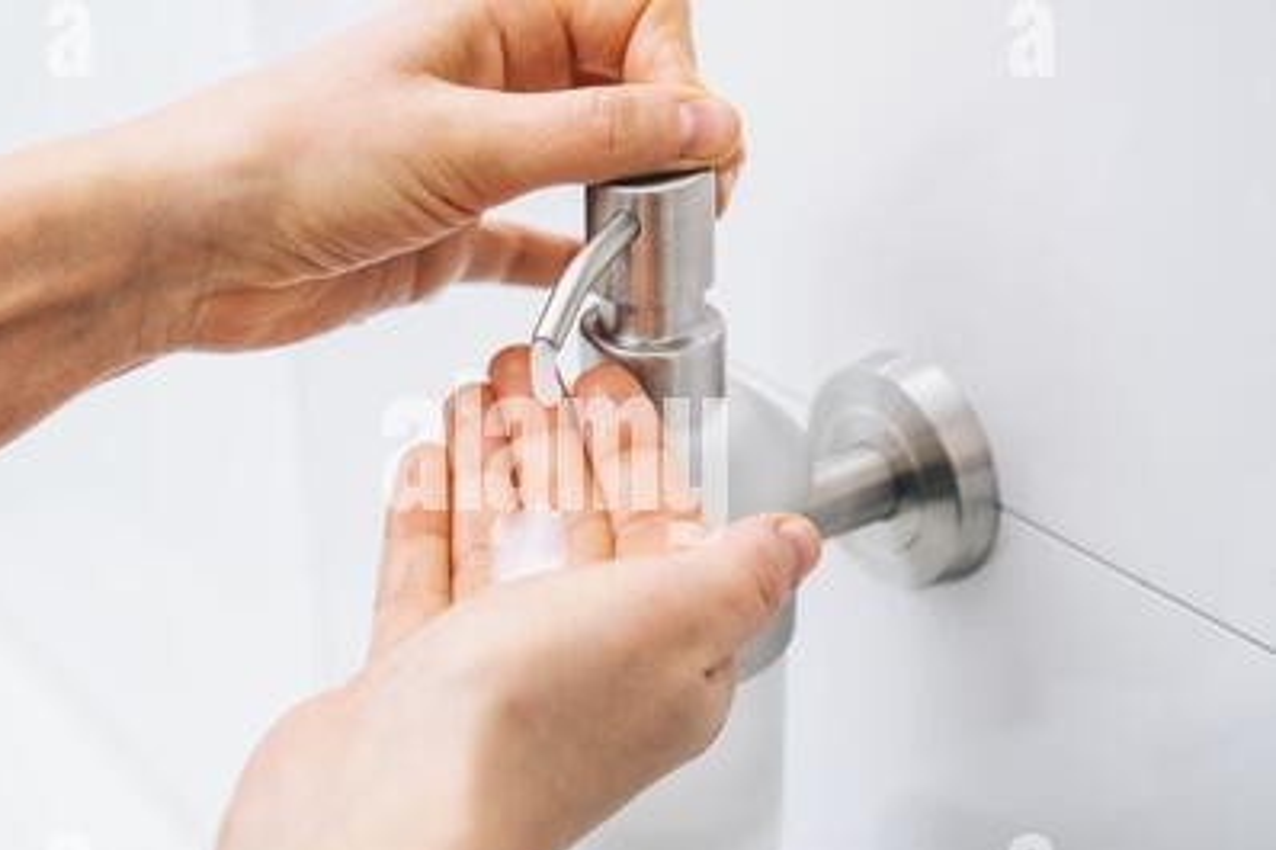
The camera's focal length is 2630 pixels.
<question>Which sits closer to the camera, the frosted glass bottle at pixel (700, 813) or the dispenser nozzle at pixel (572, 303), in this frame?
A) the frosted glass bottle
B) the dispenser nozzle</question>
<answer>B)</answer>
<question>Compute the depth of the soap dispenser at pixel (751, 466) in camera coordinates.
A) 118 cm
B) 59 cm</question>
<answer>B)</answer>
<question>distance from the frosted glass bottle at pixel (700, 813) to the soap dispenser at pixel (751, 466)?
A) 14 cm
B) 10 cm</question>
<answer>B)</answer>
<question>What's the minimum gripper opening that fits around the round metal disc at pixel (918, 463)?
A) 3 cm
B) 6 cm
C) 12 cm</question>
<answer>B)</answer>
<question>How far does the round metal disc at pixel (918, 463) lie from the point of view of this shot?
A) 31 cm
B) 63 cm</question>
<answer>B)</answer>
